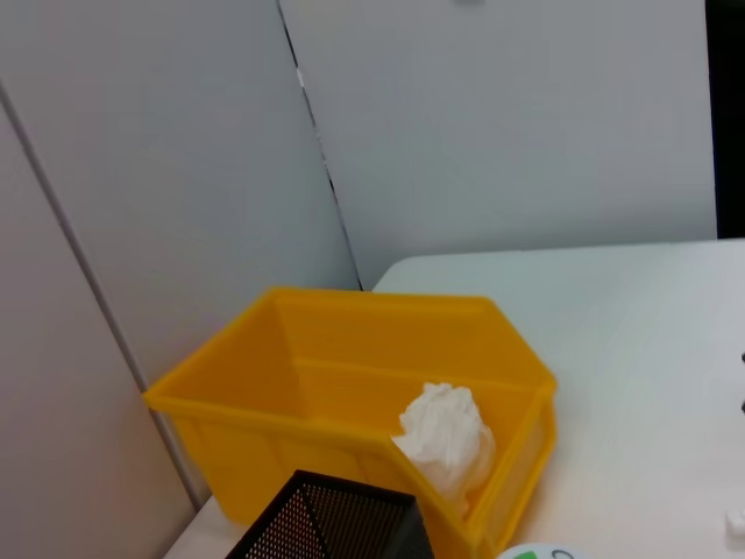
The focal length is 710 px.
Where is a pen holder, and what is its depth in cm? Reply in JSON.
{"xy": [332, 525], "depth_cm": 36.7}
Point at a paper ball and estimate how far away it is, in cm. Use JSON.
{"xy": [445, 432], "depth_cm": 42.7}
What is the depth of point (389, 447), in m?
0.348
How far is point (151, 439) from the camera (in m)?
0.497
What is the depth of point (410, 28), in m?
0.713
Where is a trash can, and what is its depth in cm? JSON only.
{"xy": [350, 408], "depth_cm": 54.0}
